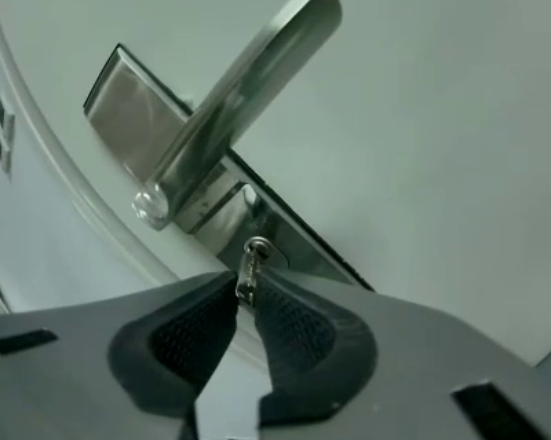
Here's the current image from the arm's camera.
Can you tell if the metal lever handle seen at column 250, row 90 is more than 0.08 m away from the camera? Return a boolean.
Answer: false
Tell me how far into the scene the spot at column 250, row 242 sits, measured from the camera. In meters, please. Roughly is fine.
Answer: 0.15
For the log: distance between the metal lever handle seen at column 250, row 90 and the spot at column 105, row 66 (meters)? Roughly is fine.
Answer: 0.15
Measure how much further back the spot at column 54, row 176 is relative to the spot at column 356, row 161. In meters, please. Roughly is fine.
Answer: 0.08
